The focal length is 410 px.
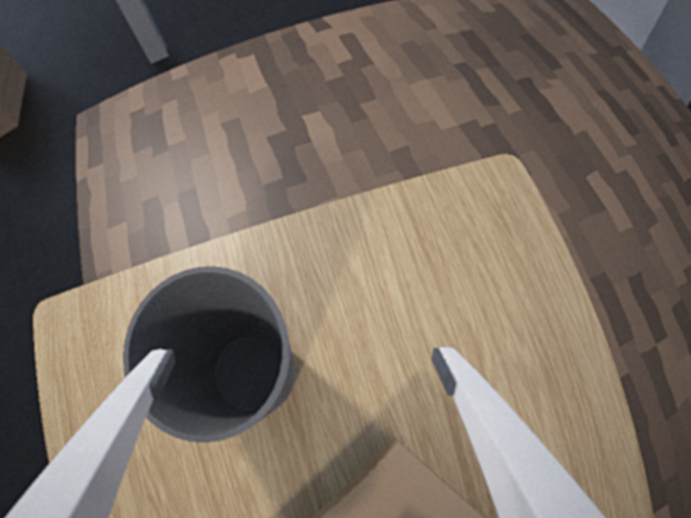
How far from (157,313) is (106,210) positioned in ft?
0.588

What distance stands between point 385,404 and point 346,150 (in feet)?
0.632

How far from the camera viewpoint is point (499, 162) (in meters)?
0.312

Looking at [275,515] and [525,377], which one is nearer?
[275,515]

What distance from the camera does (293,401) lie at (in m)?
0.253

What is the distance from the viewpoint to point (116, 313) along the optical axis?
0.911 feet

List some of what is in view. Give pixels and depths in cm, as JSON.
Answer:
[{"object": "cup", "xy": [212, 352], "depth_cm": 25.2}]

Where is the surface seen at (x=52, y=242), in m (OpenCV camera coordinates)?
(-1.091, -0.071, 1.276)

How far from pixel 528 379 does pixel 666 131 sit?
0.306 m

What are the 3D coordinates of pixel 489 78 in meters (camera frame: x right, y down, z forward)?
(0.136, -0.167, 0.347)

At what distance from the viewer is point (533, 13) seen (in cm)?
38.9

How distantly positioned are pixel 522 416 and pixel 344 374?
0.403ft

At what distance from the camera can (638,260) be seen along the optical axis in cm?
27.8

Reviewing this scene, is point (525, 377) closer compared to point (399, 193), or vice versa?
point (525, 377)

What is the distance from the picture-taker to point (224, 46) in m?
1.589

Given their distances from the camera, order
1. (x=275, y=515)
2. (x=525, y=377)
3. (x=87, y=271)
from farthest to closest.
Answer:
(x=87, y=271), (x=525, y=377), (x=275, y=515)

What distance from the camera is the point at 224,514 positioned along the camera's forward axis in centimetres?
22.5

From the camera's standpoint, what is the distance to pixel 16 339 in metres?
1.140
